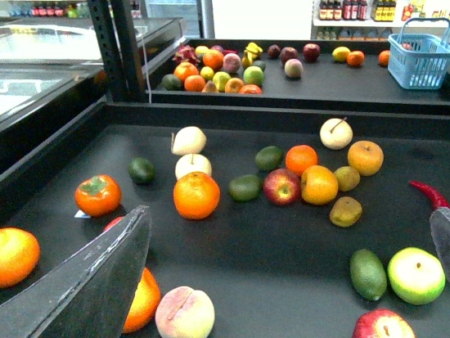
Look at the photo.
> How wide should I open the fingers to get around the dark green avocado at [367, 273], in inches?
About 2.2in
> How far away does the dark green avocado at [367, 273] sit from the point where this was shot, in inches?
About 20.8in
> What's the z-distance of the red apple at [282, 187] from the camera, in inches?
About 27.7in
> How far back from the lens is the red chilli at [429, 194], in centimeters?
About 72.9cm
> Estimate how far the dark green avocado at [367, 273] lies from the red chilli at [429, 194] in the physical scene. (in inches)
About 12.0in
